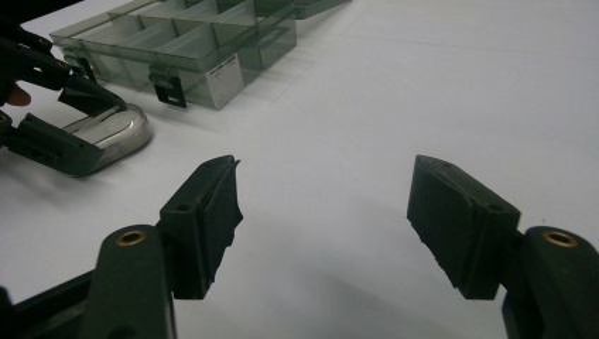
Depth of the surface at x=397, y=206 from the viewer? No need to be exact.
15cm
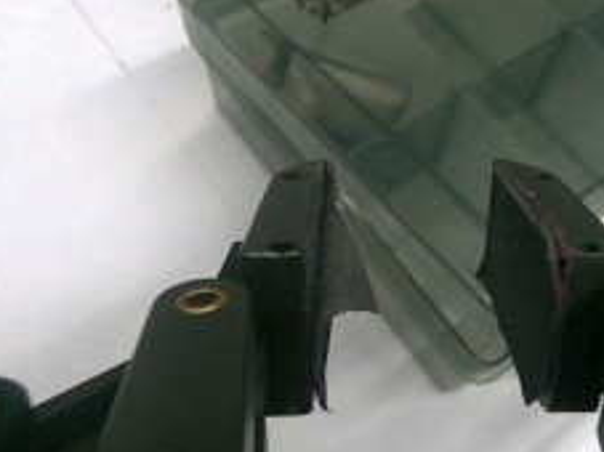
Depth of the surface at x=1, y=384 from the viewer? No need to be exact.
7cm
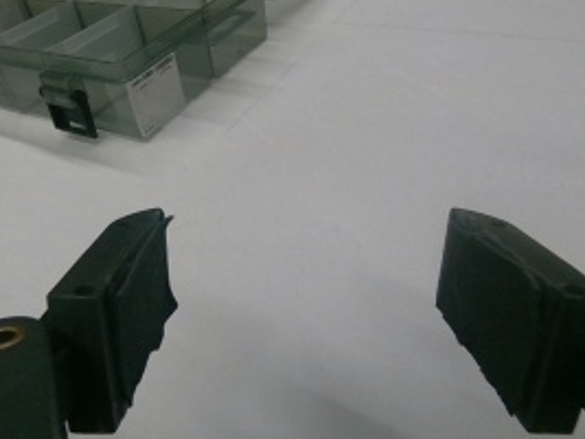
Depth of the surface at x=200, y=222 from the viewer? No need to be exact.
19cm
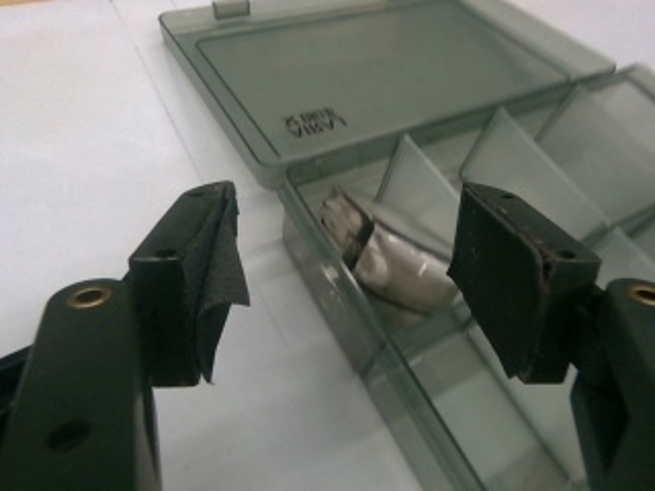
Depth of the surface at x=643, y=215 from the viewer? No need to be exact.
17cm
